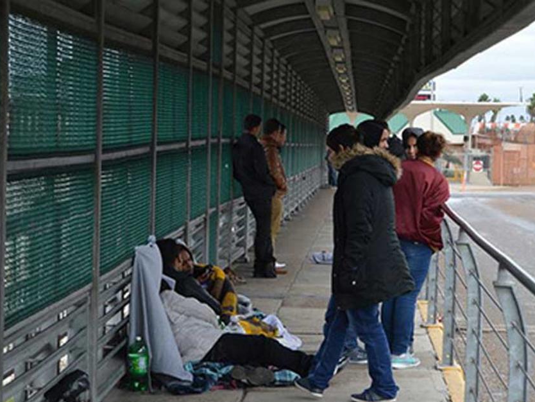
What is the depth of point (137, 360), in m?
6.375
